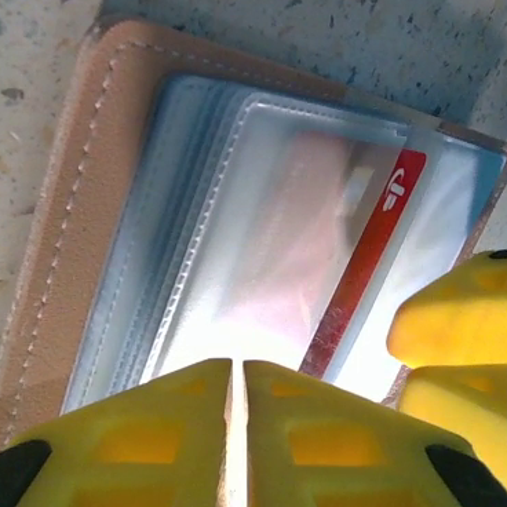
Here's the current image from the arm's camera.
What's the horizontal direction, as seen in this image, that the red credit card at (409, 167) should be moved to line up with the gripper?
(A) right
(B) left

B

Please indicate whether the robot's gripper is to the left or right of the brown card holder at (127, 54) in the image.
(A) right
(B) left

A

Would carrying the brown card holder at (127, 54) to the red credit card at (409, 167) move it farther from the camera or closer to the camera?
(A) closer
(B) farther

B

To put the brown card holder at (127, 54) at the red credit card at (409, 167), which way in the frame must it move? Pick up or down.
(A) down
(B) up

A

